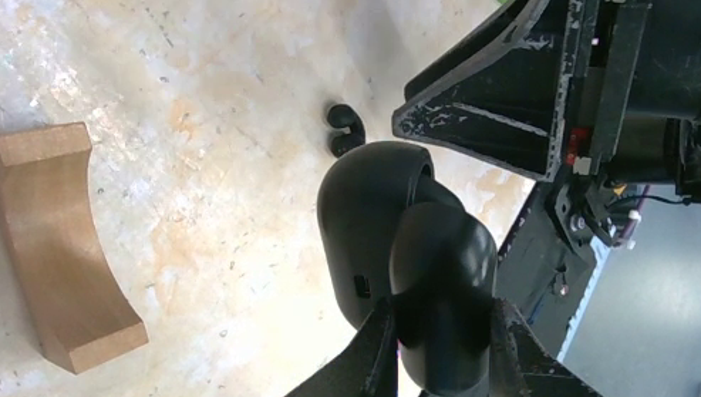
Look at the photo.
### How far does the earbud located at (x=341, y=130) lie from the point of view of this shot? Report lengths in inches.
12.1 inches.

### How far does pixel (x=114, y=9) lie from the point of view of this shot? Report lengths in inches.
9.2 inches.

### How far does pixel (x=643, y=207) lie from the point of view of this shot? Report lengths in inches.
22.8 inches.

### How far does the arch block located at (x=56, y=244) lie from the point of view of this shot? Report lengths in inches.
8.4 inches.

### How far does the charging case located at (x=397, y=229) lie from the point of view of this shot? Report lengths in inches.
5.0 inches.

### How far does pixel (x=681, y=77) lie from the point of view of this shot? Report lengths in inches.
8.8 inches.

